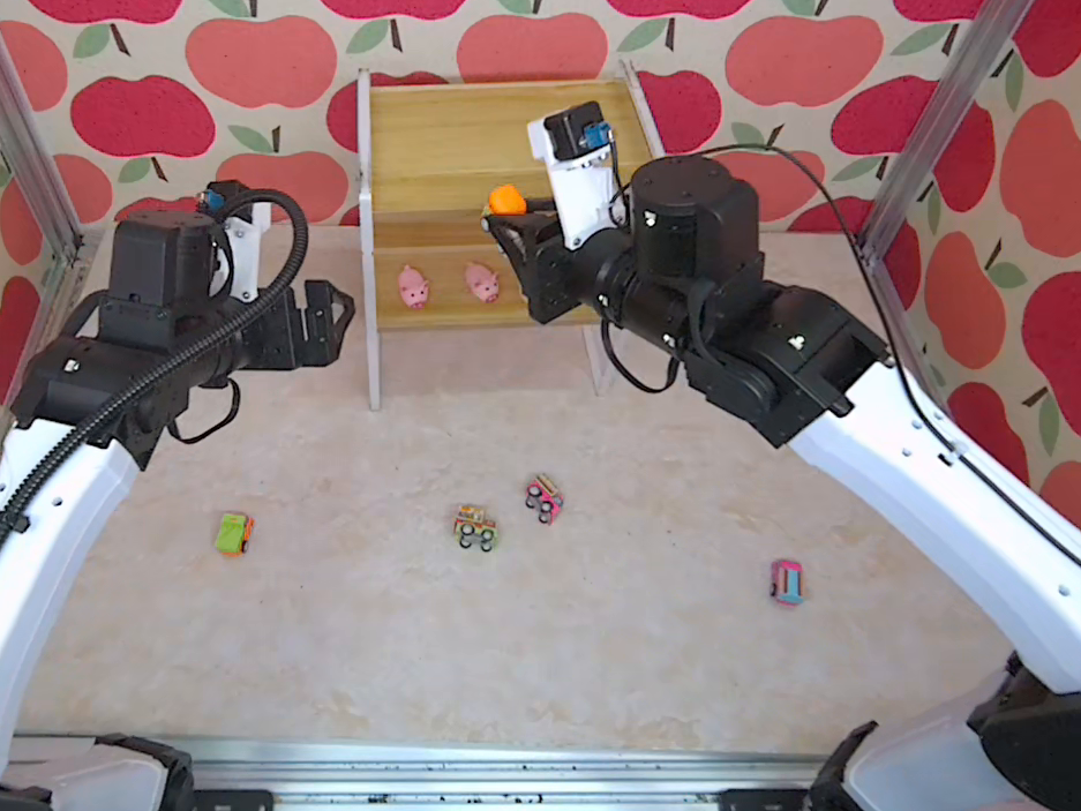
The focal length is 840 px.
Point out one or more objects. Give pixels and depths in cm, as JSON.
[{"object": "pink teal toy car", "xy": [789, 585], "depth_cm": 87.5}, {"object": "green pink toy bus", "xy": [472, 528], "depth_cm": 91.5}]
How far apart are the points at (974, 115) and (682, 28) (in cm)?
38.2
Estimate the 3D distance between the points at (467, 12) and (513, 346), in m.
0.42
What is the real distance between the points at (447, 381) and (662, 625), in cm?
38.1
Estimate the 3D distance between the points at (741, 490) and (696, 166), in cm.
59.9
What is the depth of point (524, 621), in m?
0.89
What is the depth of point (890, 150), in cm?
114.6
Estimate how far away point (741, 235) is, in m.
0.48
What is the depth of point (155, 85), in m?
1.08
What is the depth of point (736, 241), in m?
0.48
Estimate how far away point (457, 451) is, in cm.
101.2
